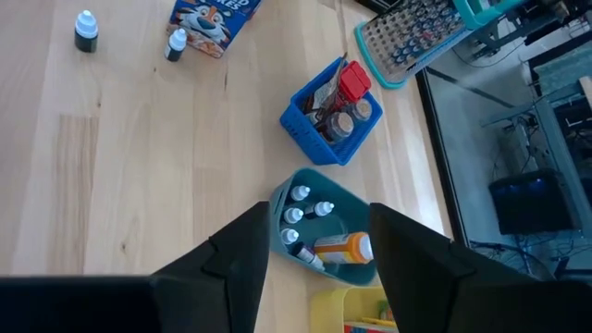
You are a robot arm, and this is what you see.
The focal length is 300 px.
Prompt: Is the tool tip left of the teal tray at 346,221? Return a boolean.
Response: true

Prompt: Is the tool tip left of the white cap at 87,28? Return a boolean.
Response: false

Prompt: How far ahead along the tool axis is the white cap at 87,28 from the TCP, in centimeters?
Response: 21.8 centimeters

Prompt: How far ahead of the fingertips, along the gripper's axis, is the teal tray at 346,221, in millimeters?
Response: 284 millimeters

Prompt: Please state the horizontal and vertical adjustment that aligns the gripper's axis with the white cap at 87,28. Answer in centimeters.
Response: left 21.0 centimeters / up 7.9 centimeters

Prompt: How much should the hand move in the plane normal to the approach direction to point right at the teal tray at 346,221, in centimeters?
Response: right 6.4 centimeters / down 17.3 centimeters

